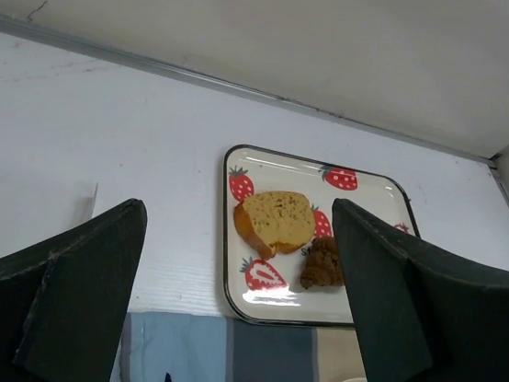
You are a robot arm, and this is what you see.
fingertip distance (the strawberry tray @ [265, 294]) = 13.3 inches
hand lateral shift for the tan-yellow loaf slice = 1.5 inches right
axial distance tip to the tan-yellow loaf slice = 6.8 inches
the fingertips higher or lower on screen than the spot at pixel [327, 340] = higher
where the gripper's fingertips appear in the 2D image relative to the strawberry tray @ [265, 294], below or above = above
